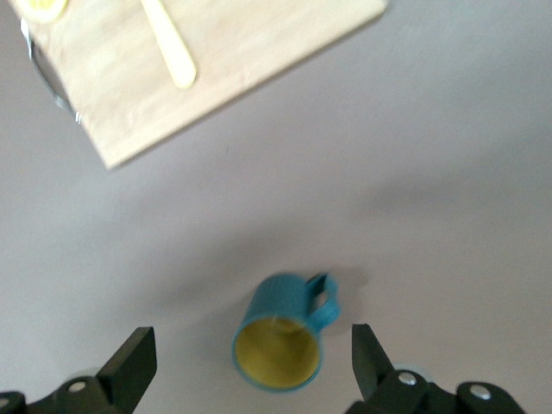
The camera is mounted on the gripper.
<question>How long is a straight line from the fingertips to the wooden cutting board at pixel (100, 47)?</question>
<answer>13.0 in in a straight line.</answer>
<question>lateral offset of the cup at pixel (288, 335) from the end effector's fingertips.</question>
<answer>Something like 0.9 in right.</answer>
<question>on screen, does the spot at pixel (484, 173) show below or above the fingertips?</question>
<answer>In the shot, the spot at pixel (484, 173) is above the fingertips.</answer>
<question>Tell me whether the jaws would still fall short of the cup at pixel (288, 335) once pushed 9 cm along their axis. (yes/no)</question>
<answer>yes</answer>
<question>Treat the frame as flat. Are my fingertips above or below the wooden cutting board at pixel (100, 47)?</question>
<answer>In the frame, the fingertips are below the wooden cutting board at pixel (100, 47).</answer>
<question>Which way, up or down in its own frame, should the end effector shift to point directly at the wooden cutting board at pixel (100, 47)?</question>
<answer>It's up.</answer>
